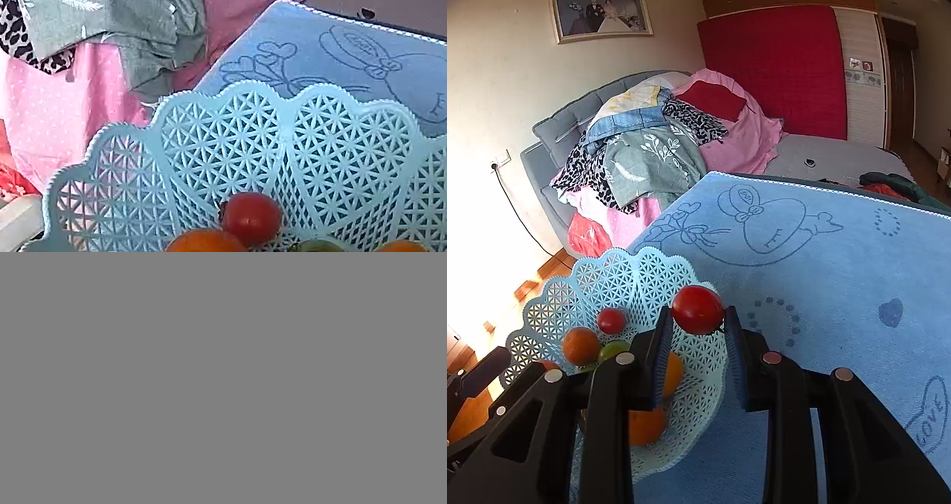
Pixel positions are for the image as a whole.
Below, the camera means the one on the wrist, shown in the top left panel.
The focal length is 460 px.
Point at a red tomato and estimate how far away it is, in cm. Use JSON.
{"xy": [251, 218], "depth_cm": 21.5}
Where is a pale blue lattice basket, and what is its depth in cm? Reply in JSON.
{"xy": [337, 147], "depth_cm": 24.6}
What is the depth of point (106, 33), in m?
0.79
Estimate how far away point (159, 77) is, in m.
0.86
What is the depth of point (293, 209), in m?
0.24
